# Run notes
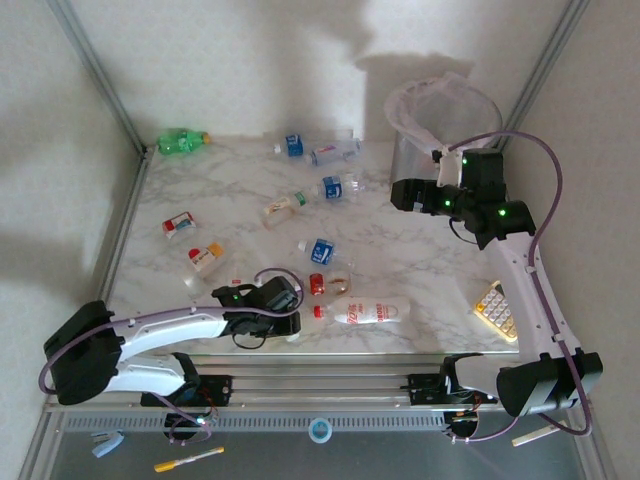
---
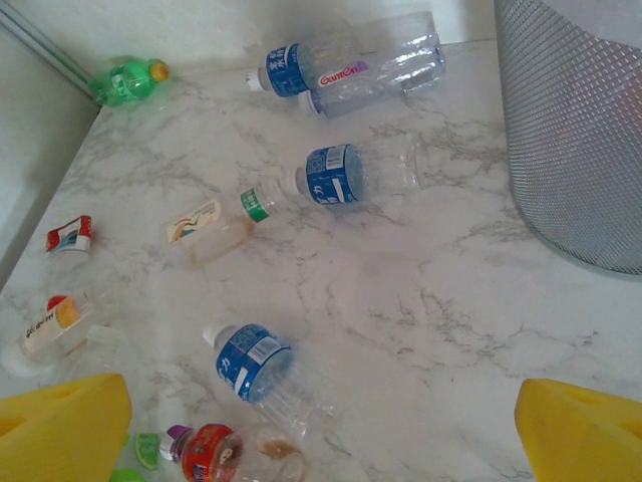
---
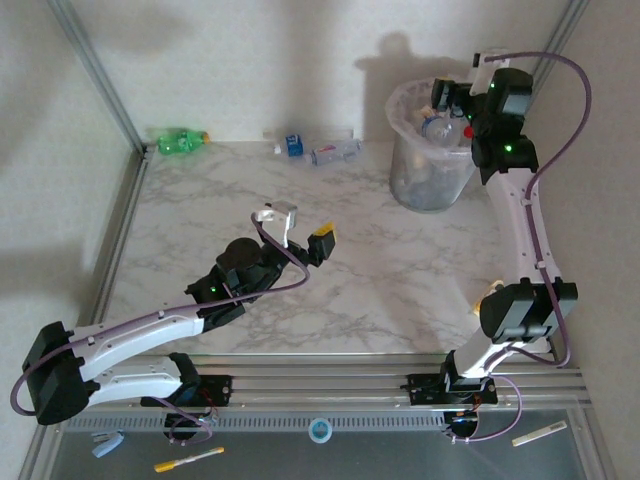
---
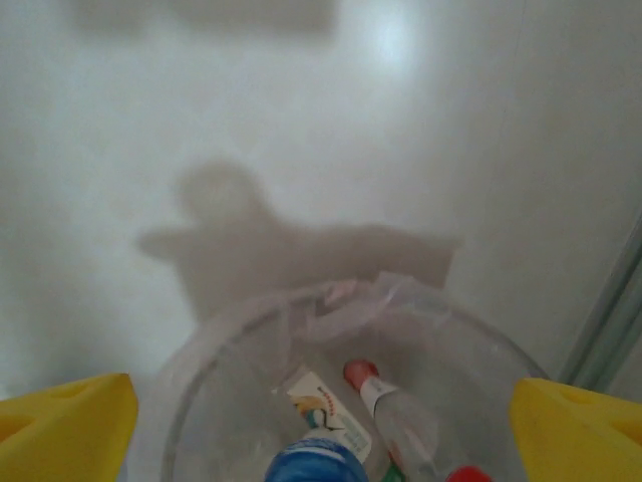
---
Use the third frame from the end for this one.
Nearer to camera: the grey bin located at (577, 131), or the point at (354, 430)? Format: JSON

{"value": "grey bin located at (577, 131)"}

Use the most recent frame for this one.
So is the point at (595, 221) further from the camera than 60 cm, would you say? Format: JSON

{"value": false}

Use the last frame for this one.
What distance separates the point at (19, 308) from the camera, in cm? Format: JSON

{"value_cm": 46.3}

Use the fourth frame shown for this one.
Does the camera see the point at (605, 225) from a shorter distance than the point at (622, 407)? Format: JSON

{"value": false}

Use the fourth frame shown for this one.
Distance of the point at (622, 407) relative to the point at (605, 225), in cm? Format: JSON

{"value_cm": 37.2}

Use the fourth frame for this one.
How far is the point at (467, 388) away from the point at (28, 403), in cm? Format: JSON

{"value_cm": 31.8}

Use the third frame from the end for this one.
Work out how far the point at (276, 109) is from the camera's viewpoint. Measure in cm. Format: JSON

{"value_cm": 58.0}

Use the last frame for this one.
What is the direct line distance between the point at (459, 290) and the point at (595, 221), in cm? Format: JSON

{"value_cm": 14.4}

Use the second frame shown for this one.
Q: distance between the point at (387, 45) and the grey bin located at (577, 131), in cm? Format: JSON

{"value_cm": 37.6}

